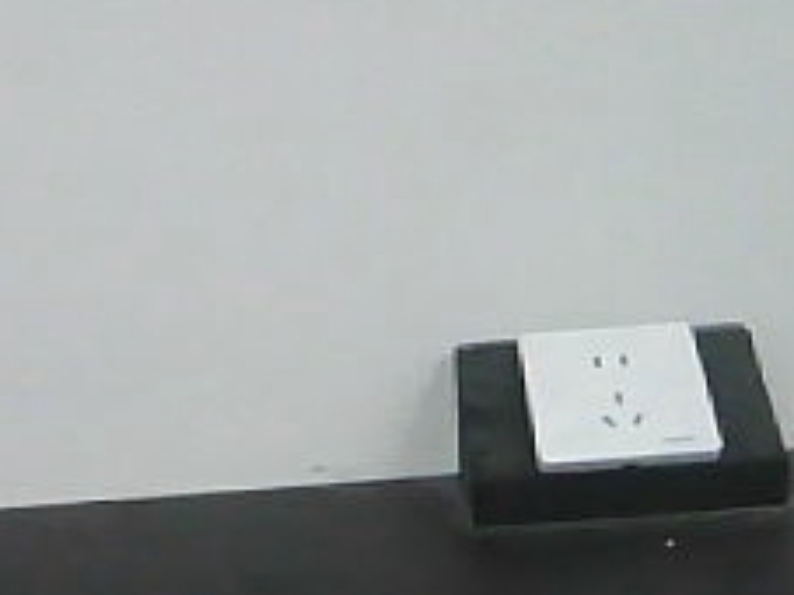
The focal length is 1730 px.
Question: I'm about to grab the socket seen at x=613, y=397. How wide is it? Tell me briefly.
Answer: Approximately 0.086 m.

